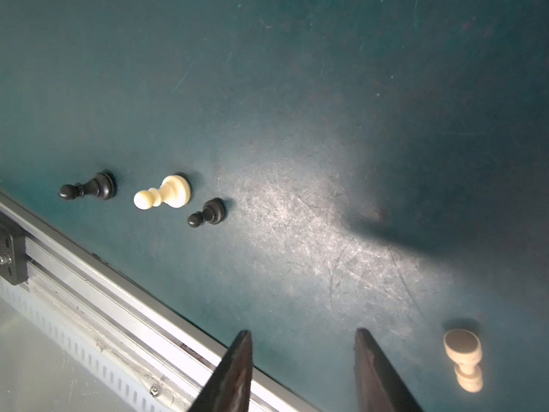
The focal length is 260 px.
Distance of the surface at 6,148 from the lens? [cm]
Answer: 28.2cm
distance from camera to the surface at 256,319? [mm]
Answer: 189mm
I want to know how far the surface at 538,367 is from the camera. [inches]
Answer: 4.6in
